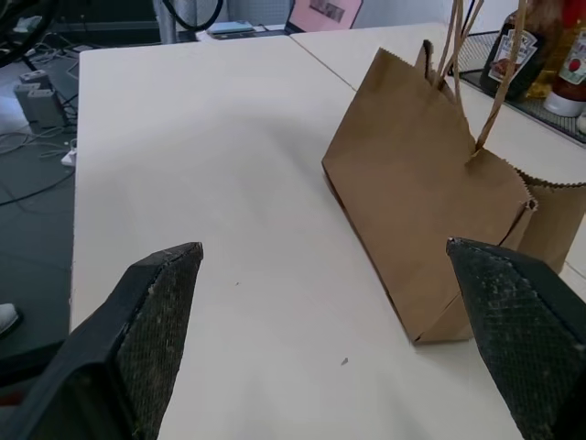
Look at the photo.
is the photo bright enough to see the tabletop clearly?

yes, it's well lit

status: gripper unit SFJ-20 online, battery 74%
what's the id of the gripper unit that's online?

the gripper unit's id is SFJ-20.

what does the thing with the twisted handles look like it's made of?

brown paper

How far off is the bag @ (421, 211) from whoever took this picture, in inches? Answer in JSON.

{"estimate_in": 9.8}

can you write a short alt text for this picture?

a robot gripper reaches over a white table with some items near the far edge.

